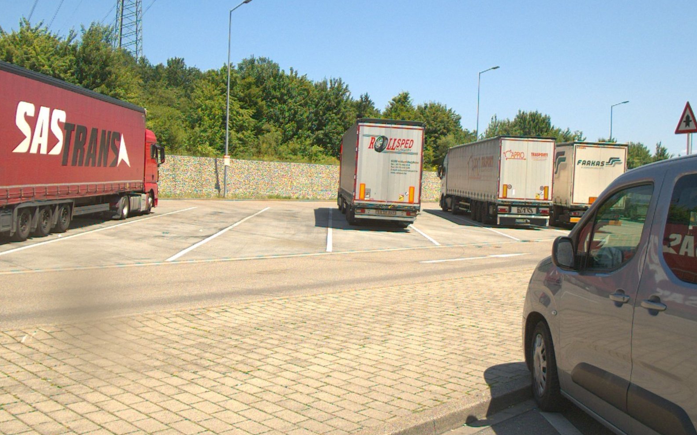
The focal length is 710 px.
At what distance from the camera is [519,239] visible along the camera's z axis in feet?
84.9

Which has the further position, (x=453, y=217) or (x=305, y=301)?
(x=453, y=217)

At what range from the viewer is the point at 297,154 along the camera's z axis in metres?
56.8

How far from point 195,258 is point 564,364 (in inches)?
480

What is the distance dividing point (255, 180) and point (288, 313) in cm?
4287

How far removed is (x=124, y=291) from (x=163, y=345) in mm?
4673

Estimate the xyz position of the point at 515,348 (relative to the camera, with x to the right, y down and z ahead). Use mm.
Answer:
(1599, 1192, 6853)

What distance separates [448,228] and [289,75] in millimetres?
34393

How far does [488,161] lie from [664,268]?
31186 mm

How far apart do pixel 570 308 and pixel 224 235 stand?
58.8 ft

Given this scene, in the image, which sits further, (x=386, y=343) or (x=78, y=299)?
(x=78, y=299)

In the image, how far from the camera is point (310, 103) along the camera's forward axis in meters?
58.9

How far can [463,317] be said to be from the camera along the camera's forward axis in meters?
8.25

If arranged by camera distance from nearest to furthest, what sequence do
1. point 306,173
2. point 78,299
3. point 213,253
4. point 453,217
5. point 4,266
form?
point 78,299, point 4,266, point 213,253, point 453,217, point 306,173

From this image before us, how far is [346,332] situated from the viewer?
728 cm

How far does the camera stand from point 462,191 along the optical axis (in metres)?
40.0

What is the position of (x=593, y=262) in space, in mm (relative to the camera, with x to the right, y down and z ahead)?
(1569, 276, 4579)

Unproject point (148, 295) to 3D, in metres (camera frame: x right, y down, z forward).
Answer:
(-2.83, 1.06, 10.12)

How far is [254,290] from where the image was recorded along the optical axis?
10.9 m

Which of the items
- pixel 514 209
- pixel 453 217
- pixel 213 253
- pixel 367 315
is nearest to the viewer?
pixel 367 315

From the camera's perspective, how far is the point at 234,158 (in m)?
50.6

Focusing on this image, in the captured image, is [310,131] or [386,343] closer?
[386,343]

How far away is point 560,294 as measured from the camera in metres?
5.04
